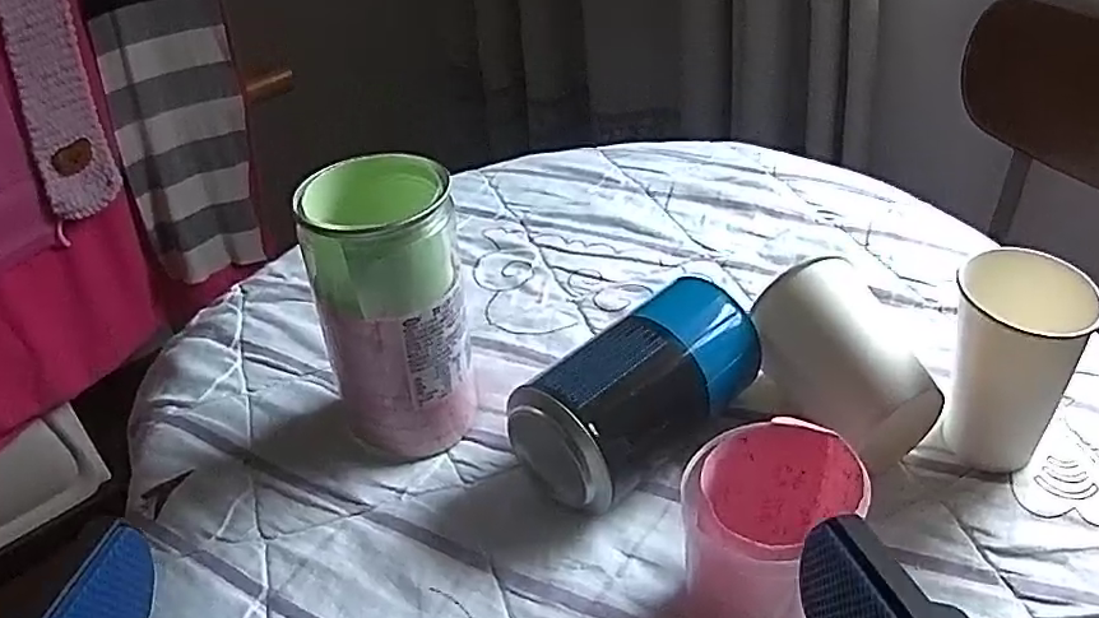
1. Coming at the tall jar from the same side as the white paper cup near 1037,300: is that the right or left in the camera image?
right
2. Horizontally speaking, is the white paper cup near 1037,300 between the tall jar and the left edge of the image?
no
